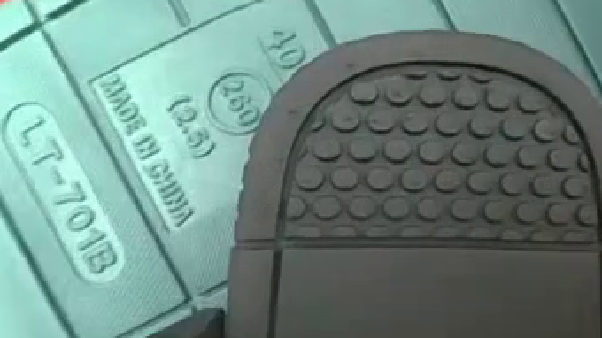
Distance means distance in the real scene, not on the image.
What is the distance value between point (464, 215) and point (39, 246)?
0.090 meters

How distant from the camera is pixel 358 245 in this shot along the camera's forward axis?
3.98 inches

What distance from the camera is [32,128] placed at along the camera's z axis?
130mm

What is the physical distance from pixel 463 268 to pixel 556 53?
0.195 feet

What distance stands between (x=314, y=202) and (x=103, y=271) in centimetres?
5.3

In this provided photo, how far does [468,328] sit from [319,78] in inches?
2.07

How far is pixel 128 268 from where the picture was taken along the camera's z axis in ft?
0.415

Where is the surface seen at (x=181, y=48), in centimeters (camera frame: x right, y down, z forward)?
(-2.5, -2.5, 13.0)

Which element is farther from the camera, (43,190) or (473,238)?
(43,190)

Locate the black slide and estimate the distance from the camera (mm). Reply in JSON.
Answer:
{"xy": [425, 314], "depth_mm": 98}

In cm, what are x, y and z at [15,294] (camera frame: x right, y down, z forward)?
(-6.0, 2.7, 12.9)

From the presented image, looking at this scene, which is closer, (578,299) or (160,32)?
(578,299)

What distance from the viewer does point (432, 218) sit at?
10.1 centimetres

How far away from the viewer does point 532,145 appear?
103 mm

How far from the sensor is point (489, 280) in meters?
0.098

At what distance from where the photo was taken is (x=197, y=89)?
0.129 metres

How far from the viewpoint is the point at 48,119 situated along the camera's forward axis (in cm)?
13.0

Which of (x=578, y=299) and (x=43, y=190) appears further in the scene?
(x=43, y=190)
